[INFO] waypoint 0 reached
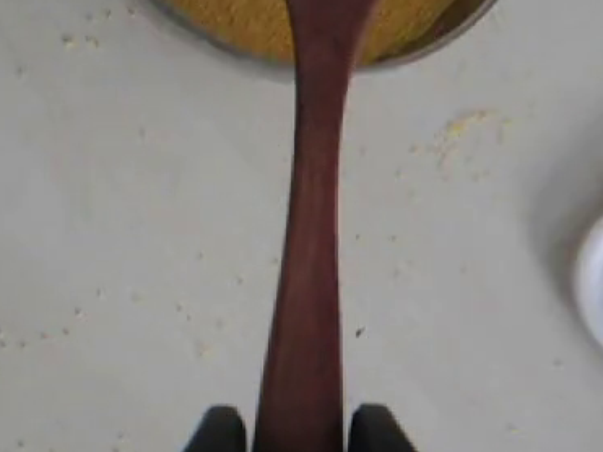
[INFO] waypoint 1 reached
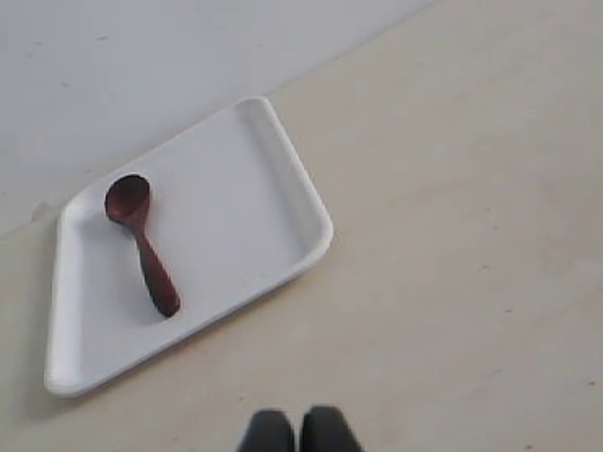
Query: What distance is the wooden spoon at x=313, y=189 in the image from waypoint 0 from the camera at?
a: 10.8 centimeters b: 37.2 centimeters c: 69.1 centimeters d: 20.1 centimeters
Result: a: 10.8 centimeters
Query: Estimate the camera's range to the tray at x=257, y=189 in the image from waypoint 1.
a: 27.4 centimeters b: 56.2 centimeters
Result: b: 56.2 centimeters
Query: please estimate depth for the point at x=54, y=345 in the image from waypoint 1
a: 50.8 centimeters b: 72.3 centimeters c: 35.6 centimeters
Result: a: 50.8 centimeters
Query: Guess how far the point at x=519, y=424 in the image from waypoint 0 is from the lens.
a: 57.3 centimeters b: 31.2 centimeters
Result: b: 31.2 centimeters
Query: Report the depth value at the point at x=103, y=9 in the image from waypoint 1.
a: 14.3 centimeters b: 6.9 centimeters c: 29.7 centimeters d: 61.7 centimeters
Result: d: 61.7 centimeters
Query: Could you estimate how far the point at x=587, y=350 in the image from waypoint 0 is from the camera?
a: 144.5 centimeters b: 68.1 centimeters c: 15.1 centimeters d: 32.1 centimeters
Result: d: 32.1 centimeters
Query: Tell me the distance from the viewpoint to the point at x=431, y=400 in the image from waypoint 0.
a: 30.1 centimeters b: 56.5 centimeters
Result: a: 30.1 centimeters
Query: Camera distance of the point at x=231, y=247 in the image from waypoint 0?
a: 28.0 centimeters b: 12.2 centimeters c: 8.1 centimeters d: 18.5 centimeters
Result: a: 28.0 centimeters
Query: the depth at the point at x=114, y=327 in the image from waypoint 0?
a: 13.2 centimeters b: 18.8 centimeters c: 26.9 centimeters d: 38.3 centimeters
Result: c: 26.9 centimeters
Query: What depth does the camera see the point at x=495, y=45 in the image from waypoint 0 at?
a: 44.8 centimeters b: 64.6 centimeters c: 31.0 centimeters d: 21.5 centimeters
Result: c: 31.0 centimeters
